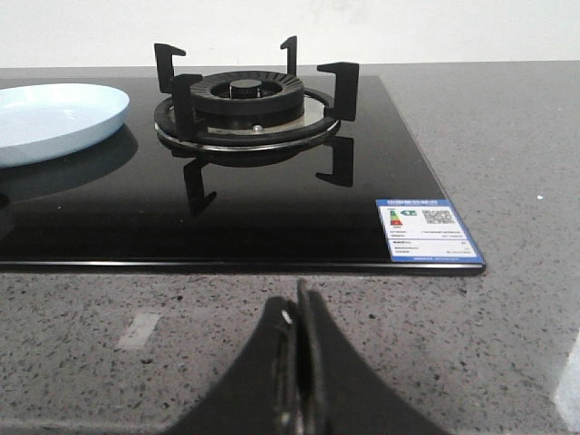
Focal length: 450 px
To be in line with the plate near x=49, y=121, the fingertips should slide 22.8 centimeters left.
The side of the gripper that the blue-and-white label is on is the right.
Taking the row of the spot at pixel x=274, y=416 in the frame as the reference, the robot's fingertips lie above it.
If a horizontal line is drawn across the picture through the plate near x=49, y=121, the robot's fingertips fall below it.
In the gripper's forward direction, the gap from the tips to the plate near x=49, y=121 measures 32.4 centimeters.
